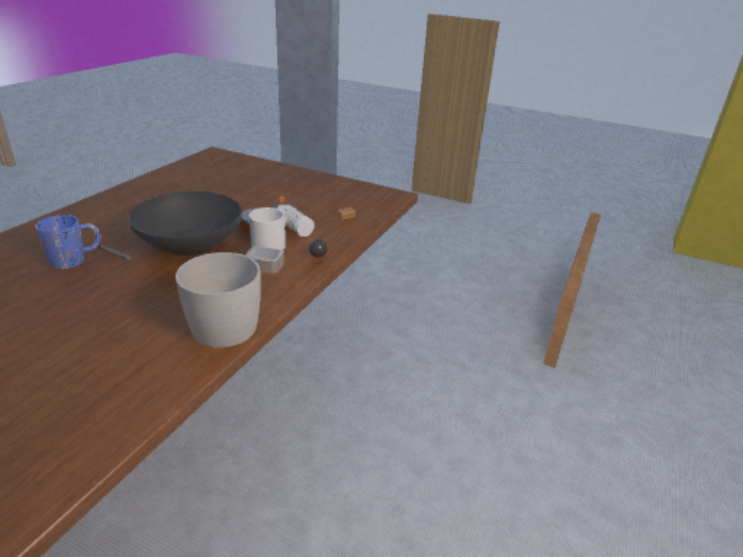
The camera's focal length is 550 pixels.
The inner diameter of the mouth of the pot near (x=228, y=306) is 13 cm.
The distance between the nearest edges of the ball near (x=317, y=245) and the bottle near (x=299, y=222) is 8 cm.
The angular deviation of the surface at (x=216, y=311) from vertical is 3°.
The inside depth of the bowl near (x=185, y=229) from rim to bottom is 7 cm.
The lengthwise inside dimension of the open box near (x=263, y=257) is 6 cm.
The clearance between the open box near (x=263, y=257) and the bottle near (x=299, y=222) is 11 cm.
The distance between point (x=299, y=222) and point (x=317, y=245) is 12 cm.
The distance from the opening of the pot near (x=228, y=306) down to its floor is 11 cm.
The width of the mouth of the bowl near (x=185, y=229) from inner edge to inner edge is 24 cm.
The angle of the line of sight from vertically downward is 58°.
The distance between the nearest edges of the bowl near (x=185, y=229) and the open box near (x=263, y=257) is 6 cm.
